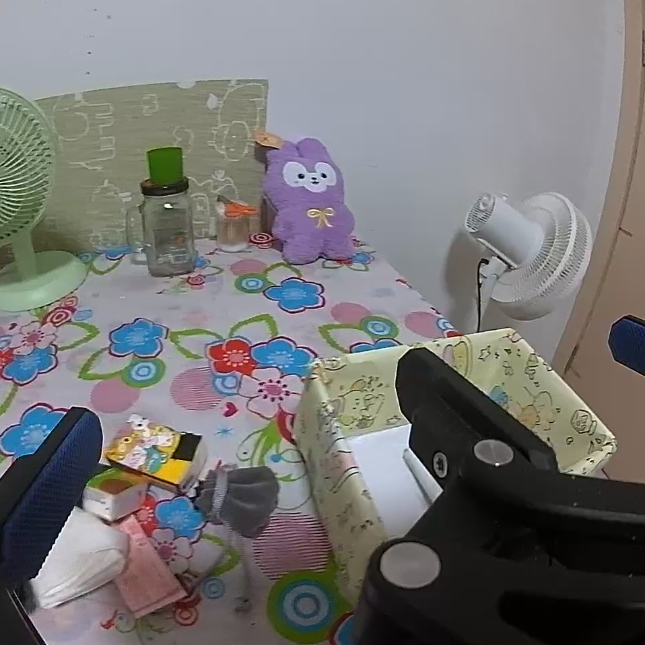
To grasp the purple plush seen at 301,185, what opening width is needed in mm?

Edge to edge, the purple plush seen at 301,185 spans 116 millimeters.

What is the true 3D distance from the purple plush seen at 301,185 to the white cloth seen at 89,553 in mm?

The actual distance between the purple plush seen at 301,185 and the white cloth seen at 89,553 is close to 577 millimeters.

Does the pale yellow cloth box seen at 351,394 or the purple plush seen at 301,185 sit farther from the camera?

Between the pale yellow cloth box seen at 351,394 and the purple plush seen at 301,185, the object deeper in the scene is the purple plush.

